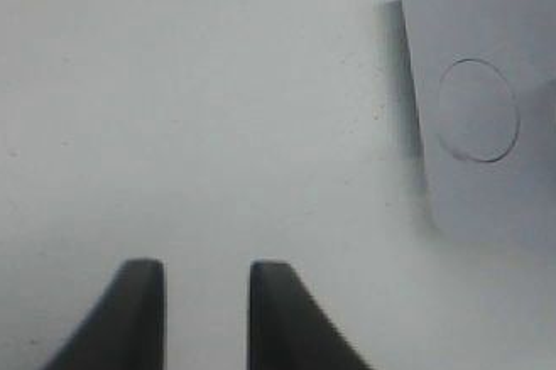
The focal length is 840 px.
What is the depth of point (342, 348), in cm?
9.2
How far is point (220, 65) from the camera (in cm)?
28.2
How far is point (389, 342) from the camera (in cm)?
32.1
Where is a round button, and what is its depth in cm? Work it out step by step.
Pixel: (477, 107)
Endpoints: (478, 59), (478, 161)
Apparent span = 161 − 59 = 102 px
Actual span ≈ 3.5 cm
Depth = focal length × actual span ÷ apparent span = 840 × 3.5 ÷ 102 = 28.8 cm
